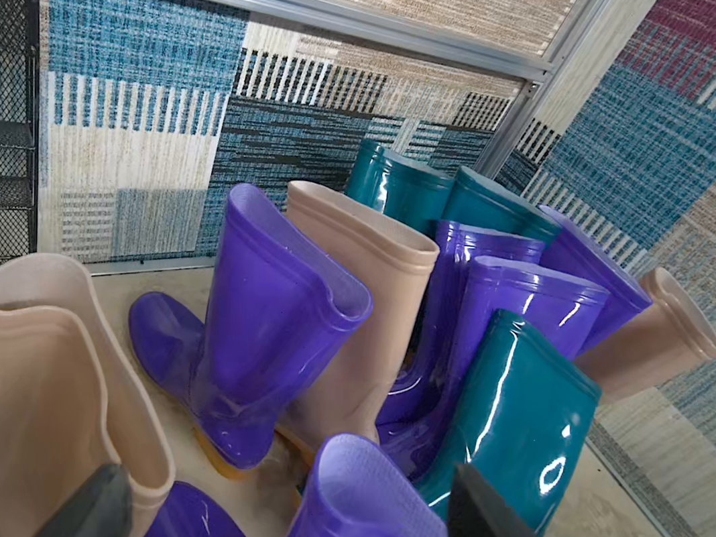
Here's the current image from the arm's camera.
Suppose two copies of the low purple boot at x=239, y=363 slid sideways at the same speed in opposite directions. Which way, left or right, is the one that exits the photo last going?
Answer: Right.
Judging by the camera image, is 'the gripper is not to the right of the low purple boot' false or true?
Answer: False.
